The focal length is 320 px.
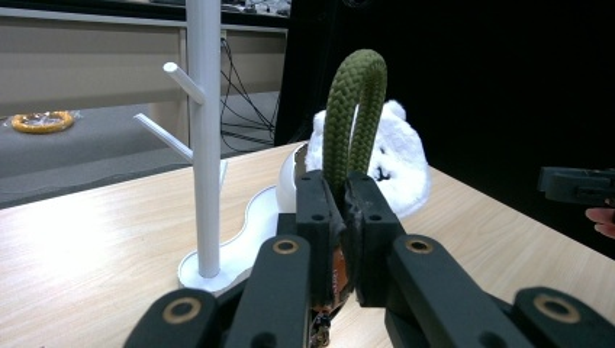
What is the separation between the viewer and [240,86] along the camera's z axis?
170.5 cm

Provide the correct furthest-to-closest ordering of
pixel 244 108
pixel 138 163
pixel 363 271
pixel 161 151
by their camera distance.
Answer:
pixel 244 108, pixel 161 151, pixel 138 163, pixel 363 271

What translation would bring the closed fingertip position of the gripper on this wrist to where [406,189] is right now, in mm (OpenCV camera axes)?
(95, 8, 219)

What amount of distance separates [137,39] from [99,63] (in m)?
0.177

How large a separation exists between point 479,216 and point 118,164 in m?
1.614

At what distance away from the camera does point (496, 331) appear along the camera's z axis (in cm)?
4.7

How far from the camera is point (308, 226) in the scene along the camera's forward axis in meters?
0.078

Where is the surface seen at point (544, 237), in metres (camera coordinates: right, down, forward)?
(0.353, 0.093, 0.464)

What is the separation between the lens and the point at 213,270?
297 millimetres

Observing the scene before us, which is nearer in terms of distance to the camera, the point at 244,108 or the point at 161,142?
the point at 161,142

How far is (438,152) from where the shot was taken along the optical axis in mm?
1061

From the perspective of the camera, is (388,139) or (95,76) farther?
(95,76)

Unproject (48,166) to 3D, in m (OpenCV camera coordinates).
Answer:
(-1.204, -0.039, 1.452)

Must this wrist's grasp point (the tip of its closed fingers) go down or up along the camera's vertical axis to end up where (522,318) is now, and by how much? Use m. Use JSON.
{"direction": "down", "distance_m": 0.017}

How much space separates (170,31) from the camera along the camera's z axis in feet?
4.516

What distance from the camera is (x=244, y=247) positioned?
338mm

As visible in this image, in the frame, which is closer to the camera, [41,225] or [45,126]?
[41,225]

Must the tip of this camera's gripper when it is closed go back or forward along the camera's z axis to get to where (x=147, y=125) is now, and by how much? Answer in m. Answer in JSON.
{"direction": "forward", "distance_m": 0.119}

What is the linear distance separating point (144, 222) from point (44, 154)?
1.608m

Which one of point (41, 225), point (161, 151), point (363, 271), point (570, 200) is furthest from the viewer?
point (161, 151)

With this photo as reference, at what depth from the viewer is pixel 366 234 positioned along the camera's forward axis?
7.8cm

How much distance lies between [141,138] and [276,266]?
200.7 centimetres

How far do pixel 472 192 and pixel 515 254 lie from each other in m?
0.150

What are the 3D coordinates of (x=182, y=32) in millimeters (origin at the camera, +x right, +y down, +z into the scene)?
(-561, -635, 1402)

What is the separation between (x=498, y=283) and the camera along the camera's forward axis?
1.216 ft

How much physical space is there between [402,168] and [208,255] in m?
0.217

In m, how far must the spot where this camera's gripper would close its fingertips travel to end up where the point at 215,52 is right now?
0.139
